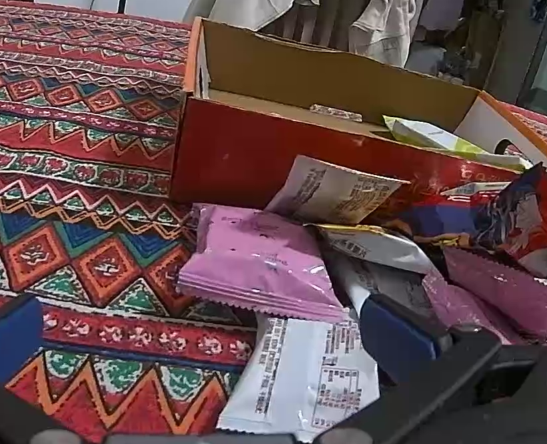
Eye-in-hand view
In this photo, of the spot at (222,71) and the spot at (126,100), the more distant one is the spot at (222,71).
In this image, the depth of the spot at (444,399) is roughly 7.5 cm.
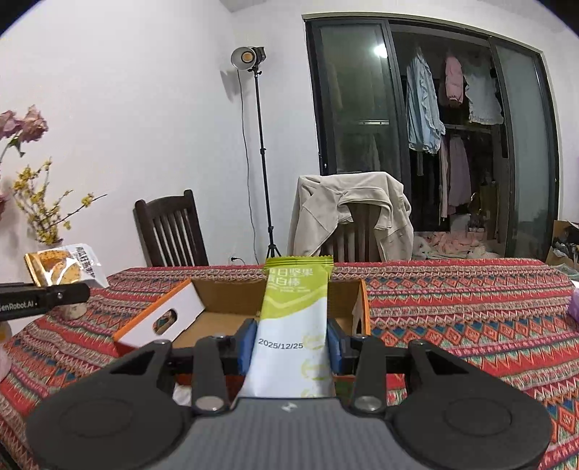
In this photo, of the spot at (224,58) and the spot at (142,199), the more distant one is the spot at (224,58).
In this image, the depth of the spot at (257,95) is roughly 162.4 cm.
